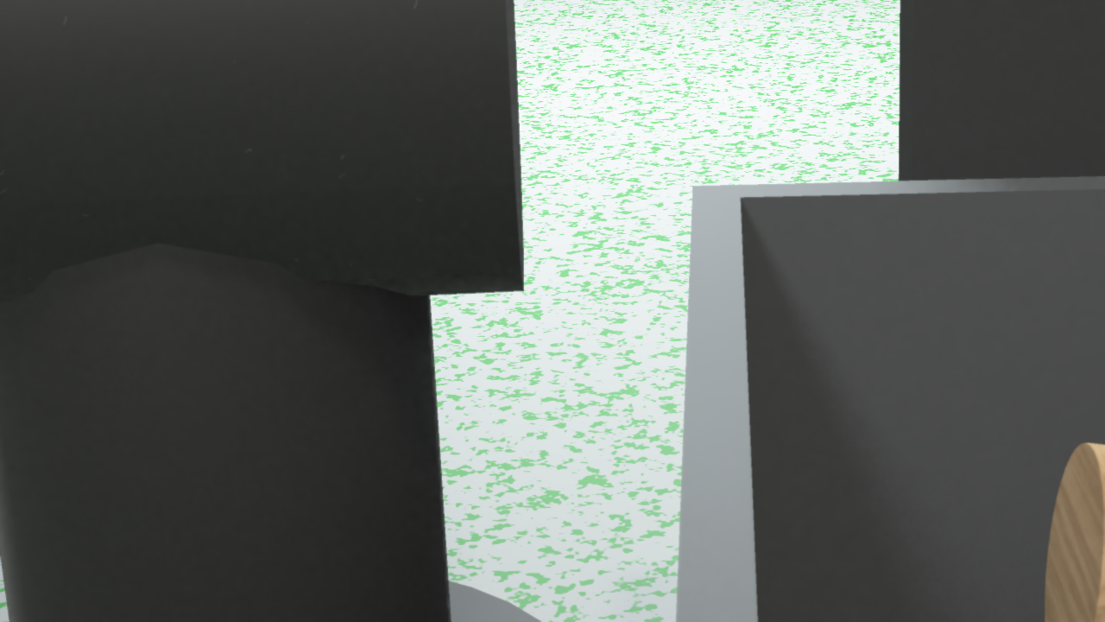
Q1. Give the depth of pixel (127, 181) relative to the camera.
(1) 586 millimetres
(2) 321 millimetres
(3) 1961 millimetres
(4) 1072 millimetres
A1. 2

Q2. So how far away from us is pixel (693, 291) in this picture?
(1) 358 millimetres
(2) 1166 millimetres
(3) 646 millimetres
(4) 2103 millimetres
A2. 1

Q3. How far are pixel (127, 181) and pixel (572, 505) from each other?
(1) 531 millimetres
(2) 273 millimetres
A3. 2

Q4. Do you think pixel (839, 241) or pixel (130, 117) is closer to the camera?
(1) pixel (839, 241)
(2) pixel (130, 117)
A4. 2

